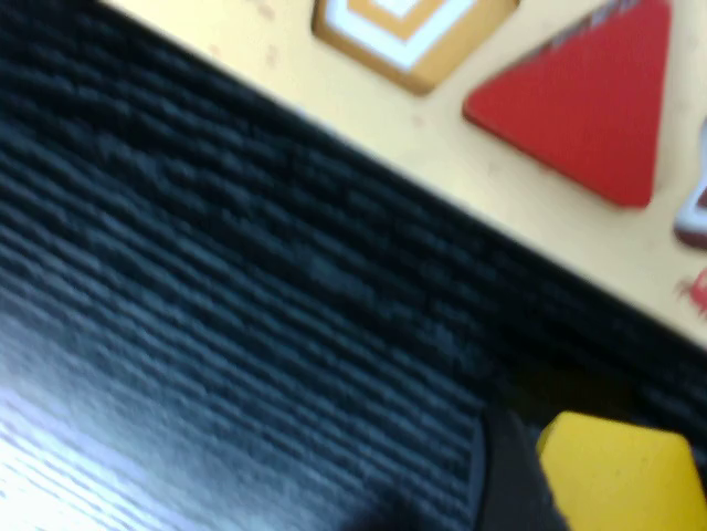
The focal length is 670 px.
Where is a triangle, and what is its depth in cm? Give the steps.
Pixel: (586, 105)
Edges: (483, 85), (662, 105)
Size in pixels = √((662 − 483)² + (105 − 85)²) = 180 px
True size ≈ 3.3 cm
Depth = focal length × true size / size in pixels = 670 × 3.3 / 180 = 12.3 cm
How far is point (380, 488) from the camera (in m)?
0.14
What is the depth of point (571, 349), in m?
0.14
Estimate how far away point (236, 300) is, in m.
0.14
